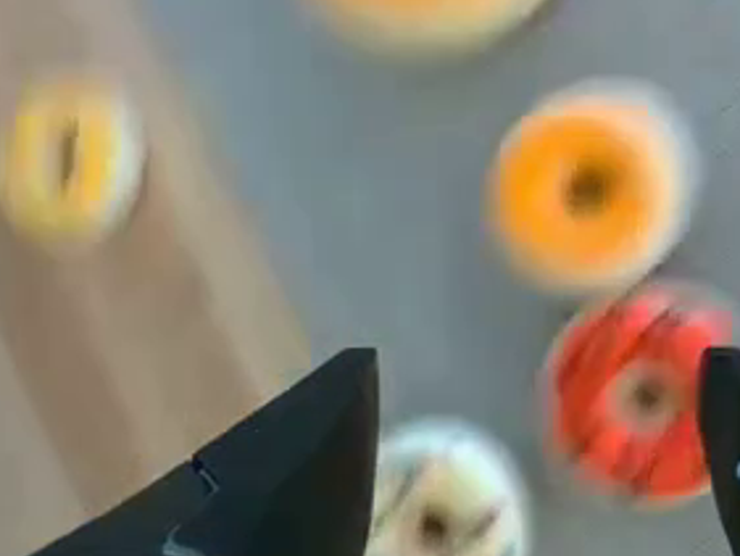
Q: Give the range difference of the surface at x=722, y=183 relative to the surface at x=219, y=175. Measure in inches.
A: -2.4
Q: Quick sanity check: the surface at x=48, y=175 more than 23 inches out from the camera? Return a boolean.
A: false
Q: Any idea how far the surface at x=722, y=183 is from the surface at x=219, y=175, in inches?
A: 5.5
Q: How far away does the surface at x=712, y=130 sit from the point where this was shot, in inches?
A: 7.7
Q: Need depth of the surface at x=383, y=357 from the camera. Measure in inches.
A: 9.1
